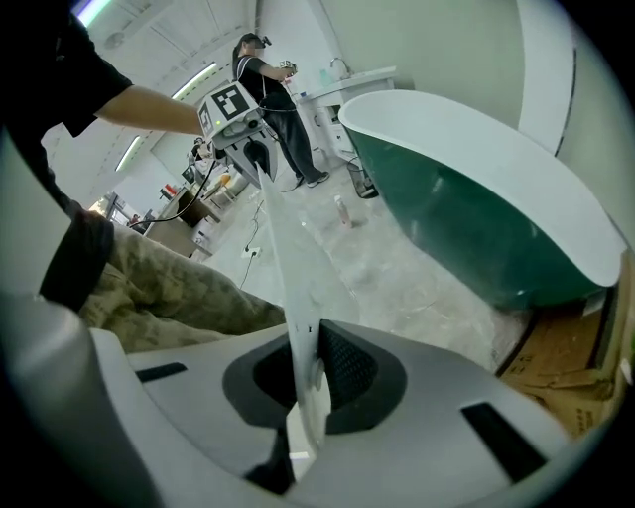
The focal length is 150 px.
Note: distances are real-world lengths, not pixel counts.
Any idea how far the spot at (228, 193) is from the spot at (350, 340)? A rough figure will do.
2.5 m

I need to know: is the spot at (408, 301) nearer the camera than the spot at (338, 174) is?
Yes

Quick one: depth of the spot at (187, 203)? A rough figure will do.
1.5 m

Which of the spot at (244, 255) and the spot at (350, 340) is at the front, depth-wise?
The spot at (350, 340)

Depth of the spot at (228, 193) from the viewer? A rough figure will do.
2.0 m

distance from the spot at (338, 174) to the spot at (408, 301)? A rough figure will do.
1.2 m

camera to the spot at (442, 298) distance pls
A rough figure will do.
0.6 m

